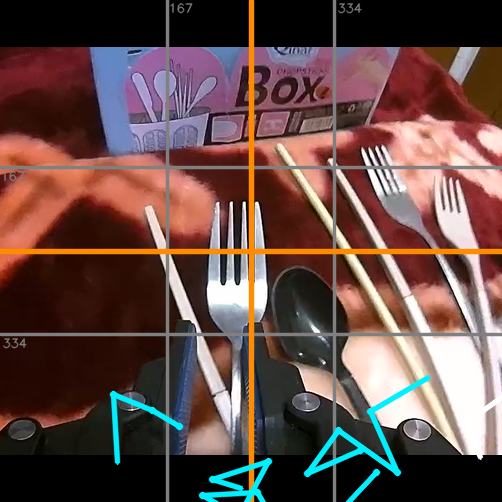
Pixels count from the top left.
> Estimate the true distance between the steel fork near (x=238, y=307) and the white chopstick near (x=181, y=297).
2.3 cm
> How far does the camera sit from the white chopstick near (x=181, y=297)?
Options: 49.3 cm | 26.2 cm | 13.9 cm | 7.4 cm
13.9 cm
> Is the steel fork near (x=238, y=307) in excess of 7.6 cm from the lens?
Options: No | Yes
Yes
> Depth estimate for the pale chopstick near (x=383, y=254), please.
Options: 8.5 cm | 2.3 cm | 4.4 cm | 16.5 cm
16.5 cm
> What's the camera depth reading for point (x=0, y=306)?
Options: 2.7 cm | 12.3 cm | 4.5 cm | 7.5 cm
12.3 cm
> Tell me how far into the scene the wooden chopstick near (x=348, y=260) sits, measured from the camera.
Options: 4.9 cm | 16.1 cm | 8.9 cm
16.1 cm
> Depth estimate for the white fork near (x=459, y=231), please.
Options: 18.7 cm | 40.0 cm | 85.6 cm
18.7 cm
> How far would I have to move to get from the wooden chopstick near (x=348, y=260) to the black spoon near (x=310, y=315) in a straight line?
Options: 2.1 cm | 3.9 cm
3.9 cm
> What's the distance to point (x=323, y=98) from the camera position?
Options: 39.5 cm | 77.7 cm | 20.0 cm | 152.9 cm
20.0 cm
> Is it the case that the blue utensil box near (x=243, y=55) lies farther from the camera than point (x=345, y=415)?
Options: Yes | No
Yes
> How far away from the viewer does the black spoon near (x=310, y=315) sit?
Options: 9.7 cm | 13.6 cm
13.6 cm
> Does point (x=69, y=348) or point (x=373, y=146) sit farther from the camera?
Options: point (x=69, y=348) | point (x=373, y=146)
point (x=373, y=146)
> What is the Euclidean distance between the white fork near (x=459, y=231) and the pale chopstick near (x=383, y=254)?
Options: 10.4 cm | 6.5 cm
6.5 cm
